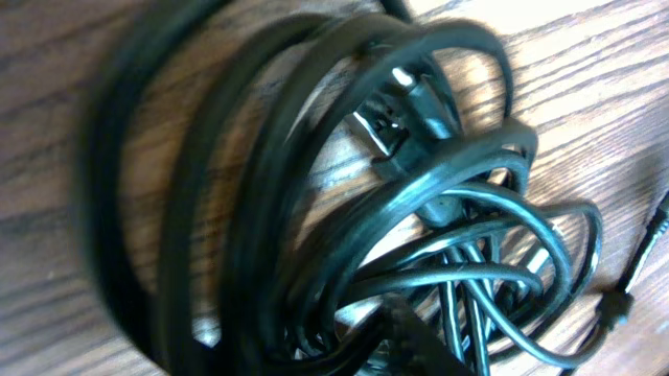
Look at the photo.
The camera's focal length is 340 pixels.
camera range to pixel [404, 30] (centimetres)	7.3
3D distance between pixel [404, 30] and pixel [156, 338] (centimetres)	9.0
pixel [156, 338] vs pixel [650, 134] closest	pixel [156, 338]
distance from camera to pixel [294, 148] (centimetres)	7.5
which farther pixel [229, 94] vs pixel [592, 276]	pixel [592, 276]
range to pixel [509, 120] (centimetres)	10.0
